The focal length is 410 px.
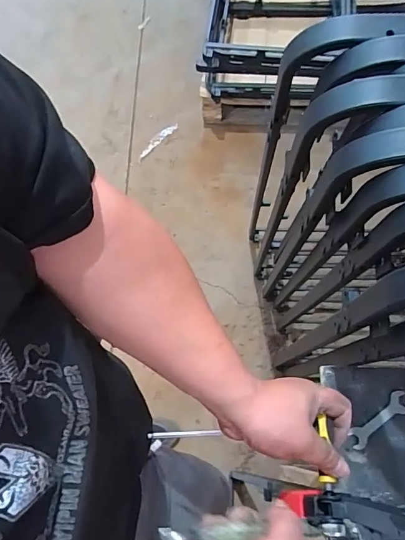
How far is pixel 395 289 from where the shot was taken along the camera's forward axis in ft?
1.087

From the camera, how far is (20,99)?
268 mm

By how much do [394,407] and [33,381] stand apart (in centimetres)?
47.0

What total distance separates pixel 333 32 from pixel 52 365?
1.418 feet

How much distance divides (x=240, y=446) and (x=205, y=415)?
0.473 ft

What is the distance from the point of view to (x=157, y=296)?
337mm

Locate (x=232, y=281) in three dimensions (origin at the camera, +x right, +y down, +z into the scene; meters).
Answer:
(0.106, 0.042, 1.451)

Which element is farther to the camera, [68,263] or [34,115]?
[68,263]

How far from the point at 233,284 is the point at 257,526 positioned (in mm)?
1122

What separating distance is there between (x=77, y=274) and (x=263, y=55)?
4.606 ft

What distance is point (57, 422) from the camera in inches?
10.44

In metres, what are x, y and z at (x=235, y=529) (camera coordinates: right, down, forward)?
(0.028, 0.214, 0.331)

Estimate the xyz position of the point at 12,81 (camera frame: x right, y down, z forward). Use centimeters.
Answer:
(-11.9, -11.8, 26.8)

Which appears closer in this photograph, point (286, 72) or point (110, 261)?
point (110, 261)

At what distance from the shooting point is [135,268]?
32.3 cm

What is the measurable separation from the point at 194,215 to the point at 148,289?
129.1cm

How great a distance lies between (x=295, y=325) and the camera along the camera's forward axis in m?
1.336

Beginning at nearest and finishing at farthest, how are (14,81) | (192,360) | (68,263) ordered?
(14,81)
(68,263)
(192,360)

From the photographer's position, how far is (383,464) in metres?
0.511

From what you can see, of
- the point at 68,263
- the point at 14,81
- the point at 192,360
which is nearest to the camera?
the point at 14,81

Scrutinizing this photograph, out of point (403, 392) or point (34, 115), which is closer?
point (34, 115)

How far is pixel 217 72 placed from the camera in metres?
1.570

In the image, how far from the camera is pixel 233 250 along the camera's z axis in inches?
58.41
